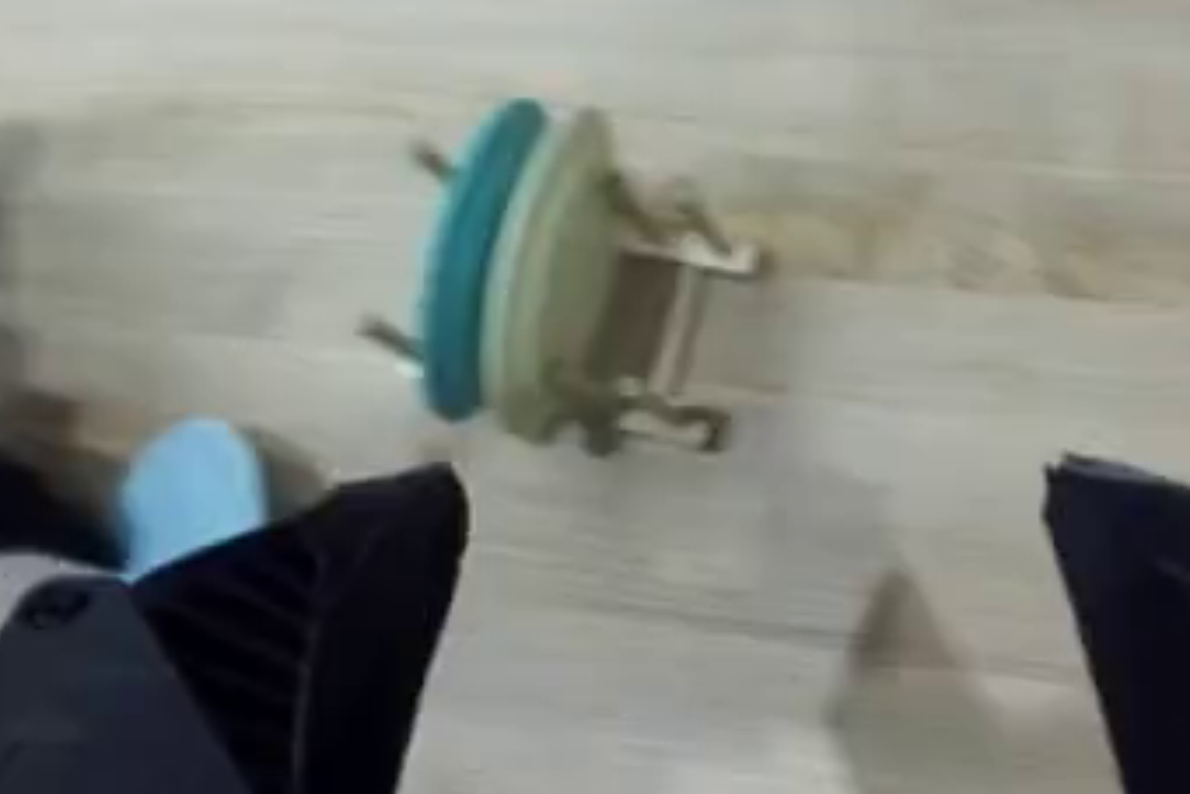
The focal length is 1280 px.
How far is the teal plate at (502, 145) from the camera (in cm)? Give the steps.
Actual size ≈ 10.1 cm
Opposite edges: (436, 410), (505, 106)
Size in the image = √((505 - 436)² + (410 - 106)²) = 312 px
Distance = focal length × actual size / size in the image = 1280 × 10.1 / 312 = 41.4 cm
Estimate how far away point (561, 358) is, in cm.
44.0
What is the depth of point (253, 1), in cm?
57.5
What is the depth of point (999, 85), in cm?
49.1
